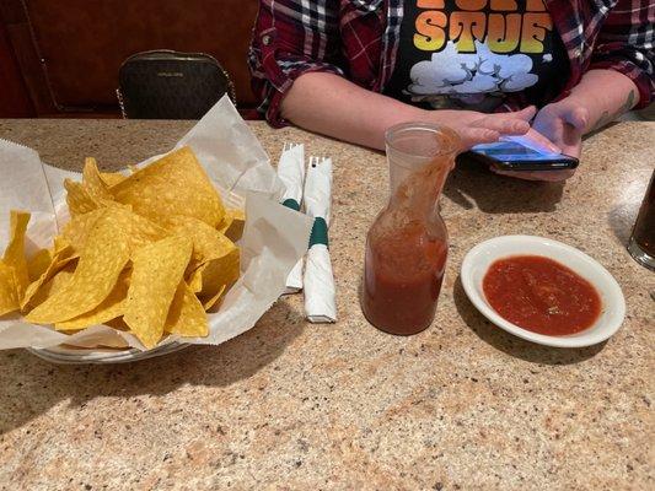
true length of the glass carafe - 17.9 cm
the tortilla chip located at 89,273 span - 9.8 cm
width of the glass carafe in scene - 6.4 cm
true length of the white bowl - 15.7 cm
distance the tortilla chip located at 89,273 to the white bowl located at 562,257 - 43.2 cm
